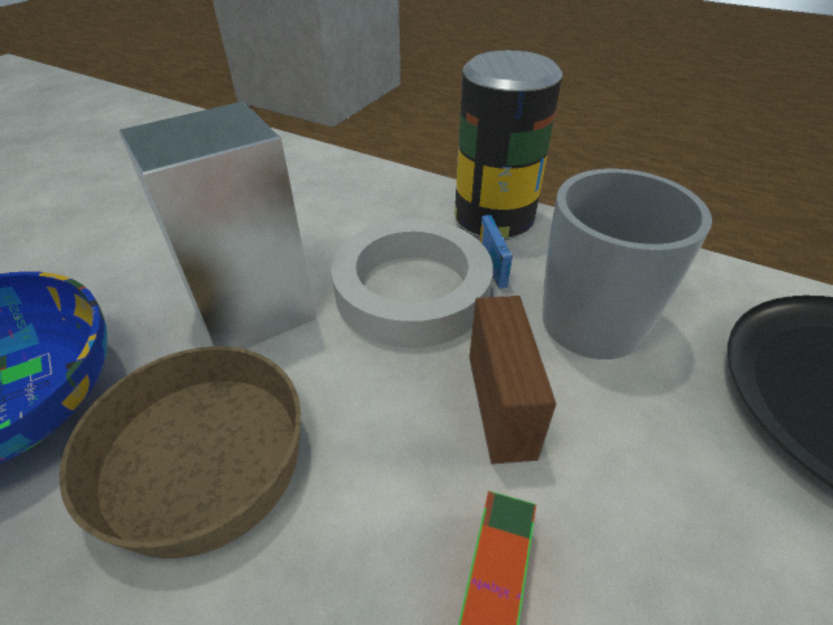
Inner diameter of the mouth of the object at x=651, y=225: 70 mm
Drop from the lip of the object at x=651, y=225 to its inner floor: 82 mm
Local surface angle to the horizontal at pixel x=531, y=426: 90 degrees
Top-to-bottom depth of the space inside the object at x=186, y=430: 22 mm
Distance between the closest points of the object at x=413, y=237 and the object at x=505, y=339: 18 mm
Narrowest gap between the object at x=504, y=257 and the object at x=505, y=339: 62 mm
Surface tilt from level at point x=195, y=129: 0 degrees
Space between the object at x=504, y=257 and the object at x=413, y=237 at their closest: 6 mm
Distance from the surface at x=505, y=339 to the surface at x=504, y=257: 100 mm
